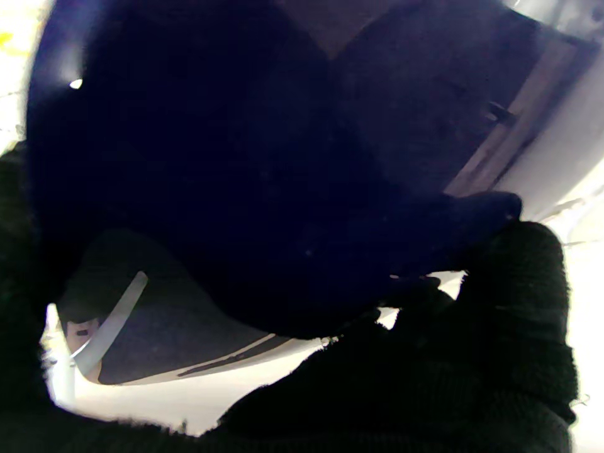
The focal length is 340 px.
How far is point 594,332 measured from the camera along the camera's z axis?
172 mm

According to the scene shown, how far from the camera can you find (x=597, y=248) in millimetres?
134

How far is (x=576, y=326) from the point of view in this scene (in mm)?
171

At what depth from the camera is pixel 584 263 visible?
0.141m

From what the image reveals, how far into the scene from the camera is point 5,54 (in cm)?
12.3

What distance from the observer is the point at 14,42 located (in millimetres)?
119

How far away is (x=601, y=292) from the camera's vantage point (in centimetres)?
15.1
